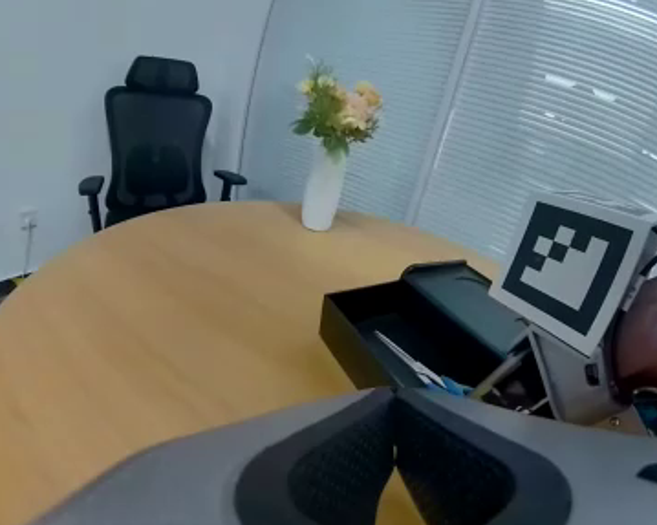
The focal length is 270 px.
the table seen at 134,321 ↔ the spot at pixel 293,218 distance: 16.4 inches.
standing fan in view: No.
proximity winner the spot at pixel 258,28 vs the spot at pixel 401,498: The spot at pixel 401,498.
